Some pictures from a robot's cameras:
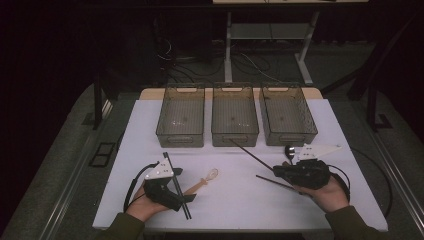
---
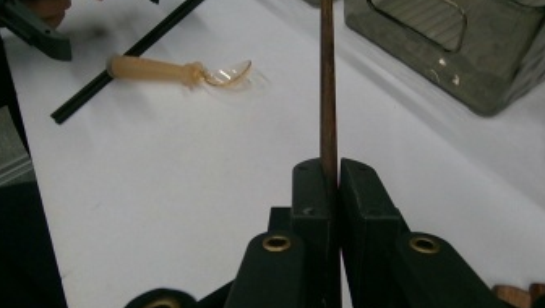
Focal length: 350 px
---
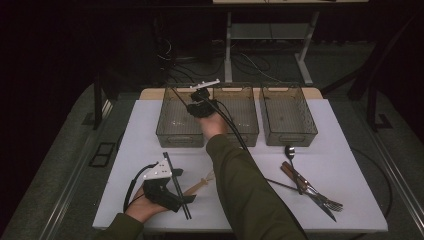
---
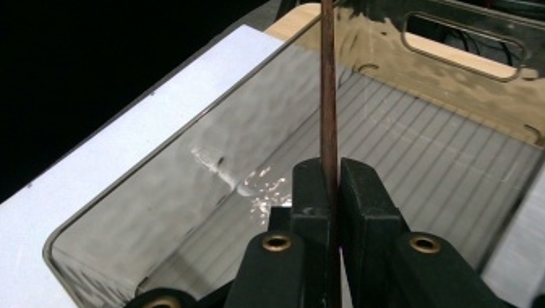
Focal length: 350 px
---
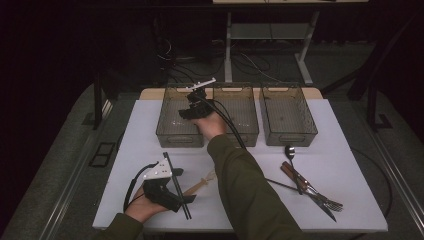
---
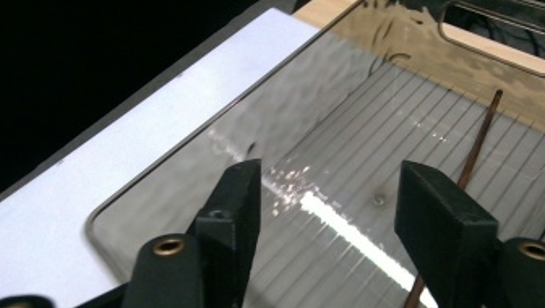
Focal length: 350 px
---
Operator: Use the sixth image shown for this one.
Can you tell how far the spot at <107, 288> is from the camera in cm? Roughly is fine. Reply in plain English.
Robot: The spot at <107, 288> is at a depth of 23 cm.
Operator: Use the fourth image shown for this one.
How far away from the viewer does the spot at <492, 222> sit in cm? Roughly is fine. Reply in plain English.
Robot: Looking through the camera, the spot at <492, 222> is about 20 cm away.
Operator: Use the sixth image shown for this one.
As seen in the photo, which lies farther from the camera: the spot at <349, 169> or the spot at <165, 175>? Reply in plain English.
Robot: Of the two, the spot at <349, 169> and the spot at <165, 175>, the farther is the spot at <349, 169>.
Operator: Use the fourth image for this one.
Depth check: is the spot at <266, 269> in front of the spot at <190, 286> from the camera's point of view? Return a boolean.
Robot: true
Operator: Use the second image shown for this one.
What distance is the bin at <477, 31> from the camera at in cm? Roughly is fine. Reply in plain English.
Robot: The distance from the camera to the bin at <477, 31> comes out to 19 cm.
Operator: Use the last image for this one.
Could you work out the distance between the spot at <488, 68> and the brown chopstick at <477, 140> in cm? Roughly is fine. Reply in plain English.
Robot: Measured in 3D, the distance from the spot at <488, 68> to the brown chopstick at <477, 140> is 6 cm.
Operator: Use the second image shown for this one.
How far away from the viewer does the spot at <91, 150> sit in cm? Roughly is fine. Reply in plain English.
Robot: The depth of the spot at <91, 150> is 27 cm.
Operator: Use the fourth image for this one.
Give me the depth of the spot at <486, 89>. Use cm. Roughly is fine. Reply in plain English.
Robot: The distance from the camera to the spot at <486, 89> comes out to 24 cm.
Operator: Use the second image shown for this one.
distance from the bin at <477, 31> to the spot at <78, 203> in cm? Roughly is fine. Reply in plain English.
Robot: Going straight from the bin at <477, 31> to the spot at <78, 203> covers 27 cm.
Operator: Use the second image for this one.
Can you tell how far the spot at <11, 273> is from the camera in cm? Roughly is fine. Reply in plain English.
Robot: The spot at <11, 273> sits 29 cm from the camera.
